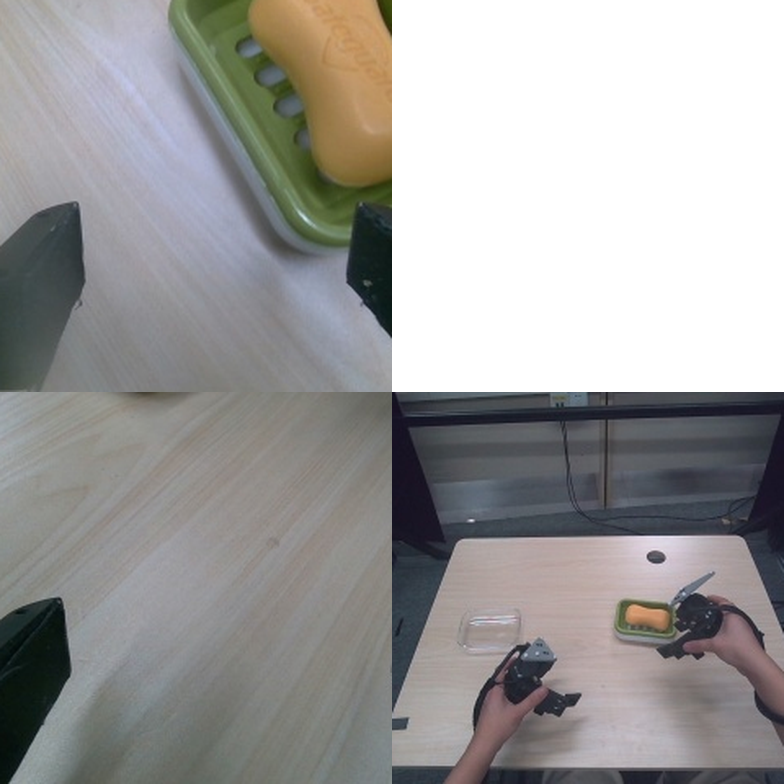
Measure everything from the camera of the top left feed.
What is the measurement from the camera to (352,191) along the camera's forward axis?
0.16 m

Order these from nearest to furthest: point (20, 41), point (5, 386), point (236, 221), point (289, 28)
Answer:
point (5, 386) < point (289, 28) < point (236, 221) < point (20, 41)

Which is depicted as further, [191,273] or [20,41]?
[20,41]

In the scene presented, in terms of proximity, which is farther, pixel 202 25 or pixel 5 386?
pixel 202 25

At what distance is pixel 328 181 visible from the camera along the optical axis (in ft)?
0.53

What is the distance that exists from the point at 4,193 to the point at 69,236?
4.17 inches

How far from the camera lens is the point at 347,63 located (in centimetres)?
13.8

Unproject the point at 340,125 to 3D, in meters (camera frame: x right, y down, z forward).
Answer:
(0.051, -0.025, 0.136)

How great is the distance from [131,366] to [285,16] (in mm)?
152

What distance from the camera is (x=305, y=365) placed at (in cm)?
15.3

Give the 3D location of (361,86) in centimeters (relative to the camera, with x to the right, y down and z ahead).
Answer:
(5.8, -3.8, 13.5)

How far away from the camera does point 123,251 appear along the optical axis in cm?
16.7

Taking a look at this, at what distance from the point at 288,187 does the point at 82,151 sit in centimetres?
9.8

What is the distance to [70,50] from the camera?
0.634ft

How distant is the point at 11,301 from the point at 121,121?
0.424 feet

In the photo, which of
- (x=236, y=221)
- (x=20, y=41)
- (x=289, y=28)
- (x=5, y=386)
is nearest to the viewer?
(x=5, y=386)

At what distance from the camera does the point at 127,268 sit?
0.17m

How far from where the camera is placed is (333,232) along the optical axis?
0.429 ft

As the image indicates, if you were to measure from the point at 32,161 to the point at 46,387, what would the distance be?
0.10 meters

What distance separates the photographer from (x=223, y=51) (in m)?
0.18

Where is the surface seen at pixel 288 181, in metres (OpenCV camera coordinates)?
(0.032, -0.005, 0.136)

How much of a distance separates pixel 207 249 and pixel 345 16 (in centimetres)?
10.5

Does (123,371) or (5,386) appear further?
(123,371)
